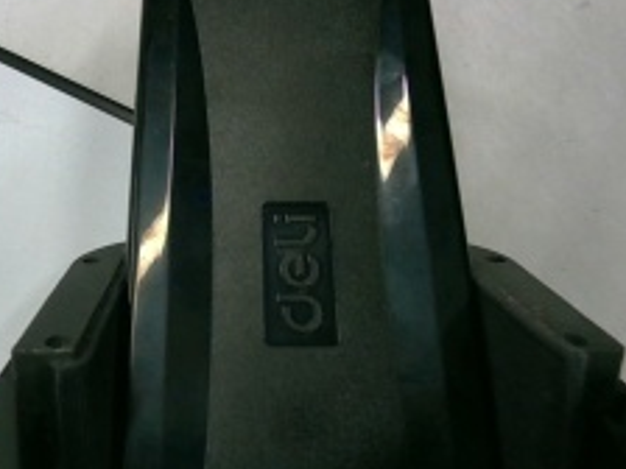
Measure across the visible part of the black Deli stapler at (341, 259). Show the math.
True span ≈ 4.4 cm
Endpoints: (132, 259), (465, 259)
Span in pixels = 465 - 132 = 333 px
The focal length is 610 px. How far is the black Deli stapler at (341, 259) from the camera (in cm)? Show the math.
Depth = focal length × true span / span in pixels = 610 × 4.4 / 333 = 8.1 cm
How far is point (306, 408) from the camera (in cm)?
7.4
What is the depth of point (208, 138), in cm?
8.6
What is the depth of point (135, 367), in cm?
7.6
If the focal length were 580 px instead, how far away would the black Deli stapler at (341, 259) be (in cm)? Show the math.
Depth = focal length × true span / span in pixels = 580 × 4.4 / 333 = 7.7 cm
